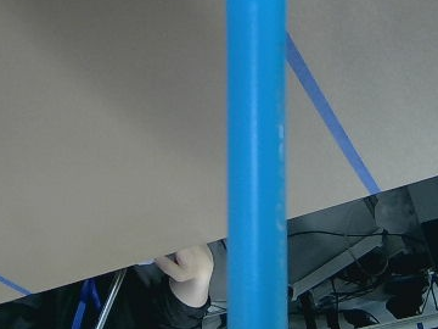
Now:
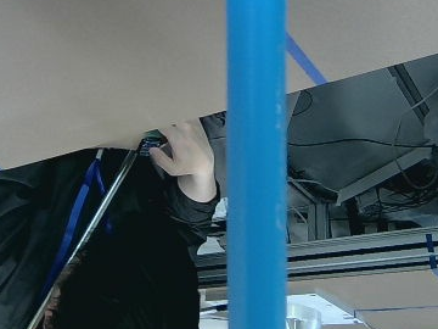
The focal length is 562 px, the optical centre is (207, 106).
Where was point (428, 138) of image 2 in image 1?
[379, 226]
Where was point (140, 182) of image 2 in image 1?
[130, 292]
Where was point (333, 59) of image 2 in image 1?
[392, 171]
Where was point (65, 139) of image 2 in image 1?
[112, 258]
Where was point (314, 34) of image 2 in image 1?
[380, 152]
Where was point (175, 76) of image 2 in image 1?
hidden
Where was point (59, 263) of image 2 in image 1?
out of view
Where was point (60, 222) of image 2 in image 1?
out of view
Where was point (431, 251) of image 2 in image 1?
out of view
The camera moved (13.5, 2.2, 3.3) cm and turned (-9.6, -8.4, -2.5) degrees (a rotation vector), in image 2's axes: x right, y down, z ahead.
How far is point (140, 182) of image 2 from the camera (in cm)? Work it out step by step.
Match in image 1: (130, 292)
Lens distortion: small
Corrected for the turn = (130, 292) rotated by (9.6, 8.4, 2.5) degrees = (209, 189)
Parallax in x = 209 − 140 = 69 px
Pixels from centre = 209 − 207 = 2 px
Depth = (focal length × move right − pixels from centre × move ahead) ÷ parallax = (562 × 13.5 − 2 × 3.3) ÷ 69 = (7587 − 6.6) ÷ 69 = 7580.4 ÷ 69 = 109.9 cm
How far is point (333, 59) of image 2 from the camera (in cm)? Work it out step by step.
Match in image 1: (392, 171)
Lens distortion: small
Corrected for the turn = (392, 171) rotated by (9.6, 8.4, 2.5) degrees = (486, 88)
Parallax in x = 486 − 333 = 153 px
Pixels from centre = 486 − 207 = 279 px
Depth = (focal length × move right − pixels from centre × move ahead) ÷ parallax = (562 × 13.5 − 279 × 3.3) ÷ 153 = (7587 − 920.7) ÷ 153 = 6666.3 ÷ 153 = 43.6 cm
